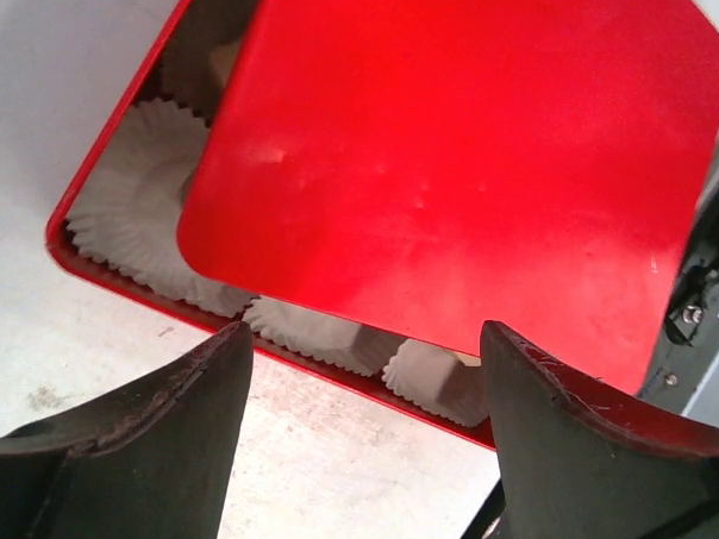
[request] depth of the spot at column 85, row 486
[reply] 2.5 inches.
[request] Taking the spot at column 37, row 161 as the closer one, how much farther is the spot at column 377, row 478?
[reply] 4.0 inches.
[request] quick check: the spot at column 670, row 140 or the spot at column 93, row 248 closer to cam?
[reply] The spot at column 93, row 248.
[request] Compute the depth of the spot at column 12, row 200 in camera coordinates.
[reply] 8.0 inches.
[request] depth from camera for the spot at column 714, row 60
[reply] 10.1 inches.
